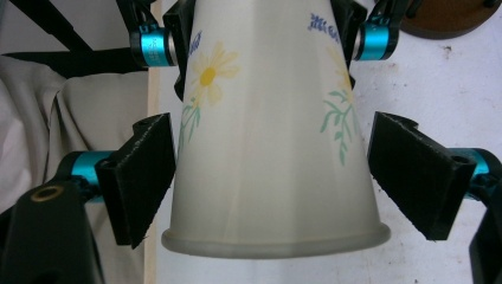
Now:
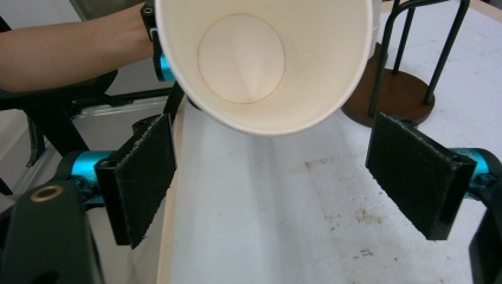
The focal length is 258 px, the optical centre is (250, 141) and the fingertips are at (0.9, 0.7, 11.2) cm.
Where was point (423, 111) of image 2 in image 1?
[481, 17]
